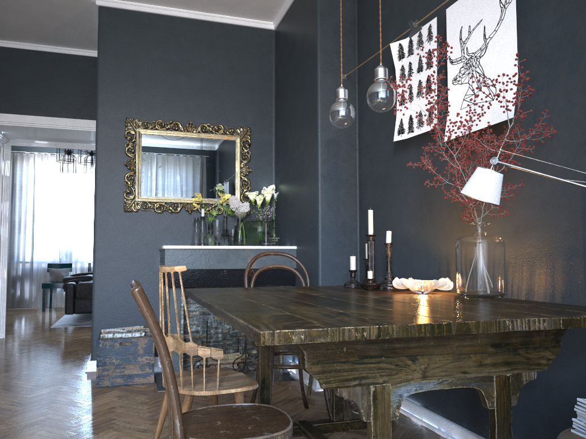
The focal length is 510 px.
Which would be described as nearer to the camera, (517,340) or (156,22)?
(517,340)

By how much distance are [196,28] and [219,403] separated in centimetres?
310

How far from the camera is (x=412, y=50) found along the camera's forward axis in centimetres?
271

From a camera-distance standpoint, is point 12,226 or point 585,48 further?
point 12,226

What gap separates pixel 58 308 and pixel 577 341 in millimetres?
8895

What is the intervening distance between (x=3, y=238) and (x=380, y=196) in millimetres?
4502

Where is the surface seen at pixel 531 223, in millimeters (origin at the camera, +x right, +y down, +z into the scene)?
(948, -15, 2017)

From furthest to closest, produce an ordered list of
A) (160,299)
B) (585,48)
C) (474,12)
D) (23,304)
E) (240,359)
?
1. (23,304)
2. (240,359)
3. (474,12)
4. (160,299)
5. (585,48)

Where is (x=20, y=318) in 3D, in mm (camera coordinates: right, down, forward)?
(-3993, 1338, 7447)

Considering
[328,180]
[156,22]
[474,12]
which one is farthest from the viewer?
[156,22]

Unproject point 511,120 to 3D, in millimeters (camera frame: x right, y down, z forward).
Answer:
(918, -449, 2133)

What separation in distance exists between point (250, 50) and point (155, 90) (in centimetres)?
92

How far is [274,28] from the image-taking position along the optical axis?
15.0 ft

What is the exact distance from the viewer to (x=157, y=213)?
420 cm

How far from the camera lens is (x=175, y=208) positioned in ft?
13.8

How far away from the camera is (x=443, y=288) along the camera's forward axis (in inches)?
83.6

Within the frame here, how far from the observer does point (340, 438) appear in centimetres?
247

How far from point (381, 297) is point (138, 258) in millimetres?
2682

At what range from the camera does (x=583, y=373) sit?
177 cm

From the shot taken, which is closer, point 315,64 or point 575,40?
point 575,40

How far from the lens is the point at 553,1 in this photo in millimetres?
1930

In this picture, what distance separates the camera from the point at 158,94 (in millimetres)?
4259

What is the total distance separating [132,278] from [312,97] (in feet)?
6.65
